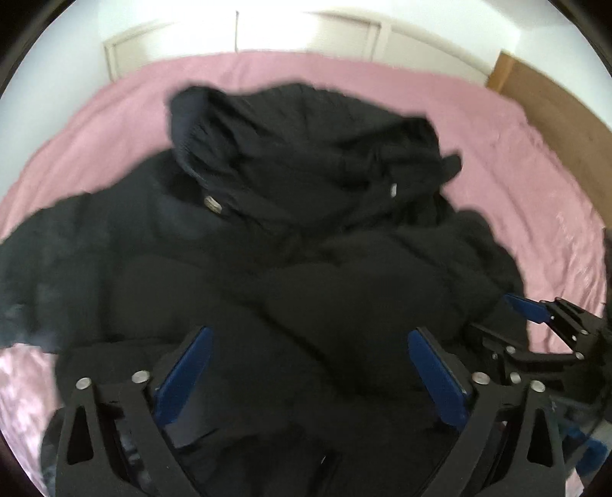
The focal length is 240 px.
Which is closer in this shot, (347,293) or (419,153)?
(347,293)

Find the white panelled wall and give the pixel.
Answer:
(344, 34)

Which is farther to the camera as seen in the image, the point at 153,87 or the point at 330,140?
the point at 153,87

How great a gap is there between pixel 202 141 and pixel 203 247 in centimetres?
11.9

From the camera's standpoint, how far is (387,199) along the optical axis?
0.869 feet

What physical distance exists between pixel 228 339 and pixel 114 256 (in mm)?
156

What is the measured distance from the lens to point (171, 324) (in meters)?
0.151

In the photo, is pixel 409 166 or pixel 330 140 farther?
pixel 330 140

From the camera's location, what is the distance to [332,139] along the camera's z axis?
1.060 feet

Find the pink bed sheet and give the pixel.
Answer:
(516,161)

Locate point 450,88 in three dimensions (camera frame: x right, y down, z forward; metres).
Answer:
(0.522, -0.627, 0.578)

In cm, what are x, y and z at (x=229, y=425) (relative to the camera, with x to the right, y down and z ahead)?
(-5.0, 10.6, 11.8)

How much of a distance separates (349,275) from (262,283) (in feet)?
0.229

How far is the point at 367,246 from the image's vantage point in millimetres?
201

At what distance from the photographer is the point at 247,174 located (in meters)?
0.263

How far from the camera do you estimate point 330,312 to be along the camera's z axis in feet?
0.554

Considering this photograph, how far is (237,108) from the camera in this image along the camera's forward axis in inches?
10.43

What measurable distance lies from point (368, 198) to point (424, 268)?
0.123 meters

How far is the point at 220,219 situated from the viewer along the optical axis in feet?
0.723
